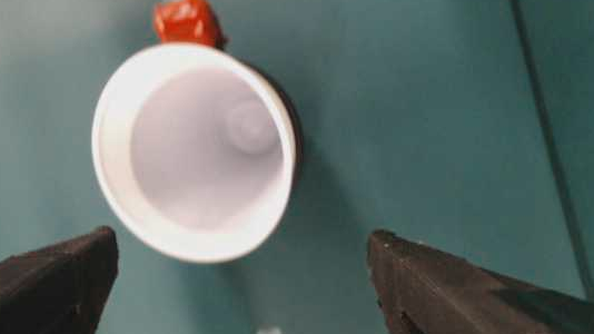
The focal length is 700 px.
At which pixel can you see the paper cup, and how far away, in millimetres?

<192, 150>, 302 millimeters

